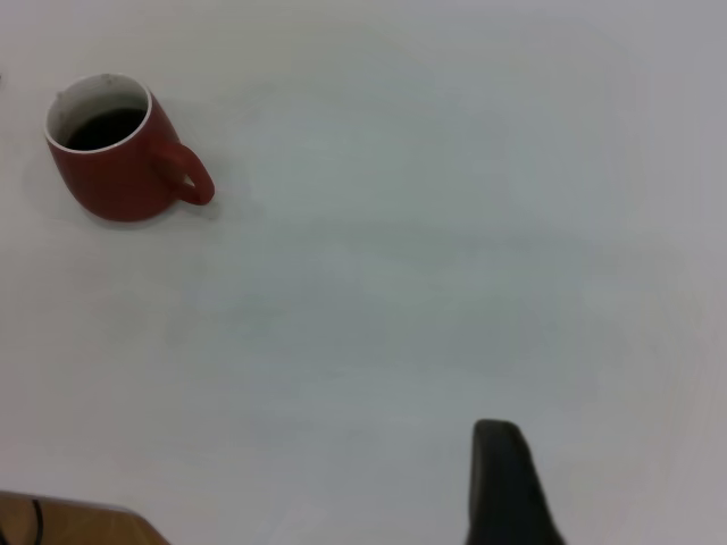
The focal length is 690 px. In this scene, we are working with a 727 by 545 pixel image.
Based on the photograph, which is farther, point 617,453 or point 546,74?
point 546,74

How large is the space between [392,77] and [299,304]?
0.853ft

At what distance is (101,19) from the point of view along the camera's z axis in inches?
27.93

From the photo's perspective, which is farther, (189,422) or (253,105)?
(253,105)

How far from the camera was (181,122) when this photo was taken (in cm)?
63.7

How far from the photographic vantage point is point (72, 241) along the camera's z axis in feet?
1.886

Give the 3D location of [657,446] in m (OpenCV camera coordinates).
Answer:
(0.207, 0.116, 0.481)

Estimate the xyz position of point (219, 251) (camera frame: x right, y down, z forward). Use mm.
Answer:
(-113, -22, 567)

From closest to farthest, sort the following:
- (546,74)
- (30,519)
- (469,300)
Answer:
(30,519) < (469,300) < (546,74)

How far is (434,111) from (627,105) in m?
0.178

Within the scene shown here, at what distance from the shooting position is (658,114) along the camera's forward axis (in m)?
0.636

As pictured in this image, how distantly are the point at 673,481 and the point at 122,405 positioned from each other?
15.20 inches

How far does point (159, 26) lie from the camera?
703 millimetres

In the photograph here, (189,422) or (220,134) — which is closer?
(189,422)

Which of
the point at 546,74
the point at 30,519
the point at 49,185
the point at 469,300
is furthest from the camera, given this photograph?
the point at 546,74

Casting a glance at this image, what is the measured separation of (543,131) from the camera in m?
0.629

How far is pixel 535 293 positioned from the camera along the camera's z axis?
0.543m

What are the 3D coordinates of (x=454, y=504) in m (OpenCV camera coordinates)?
(0.065, 0.151, 0.463)

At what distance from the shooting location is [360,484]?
470 mm

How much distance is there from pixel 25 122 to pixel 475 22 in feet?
1.456

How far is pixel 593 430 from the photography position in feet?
1.598

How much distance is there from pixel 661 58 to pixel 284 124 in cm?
36.9

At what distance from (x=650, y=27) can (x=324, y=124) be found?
344mm
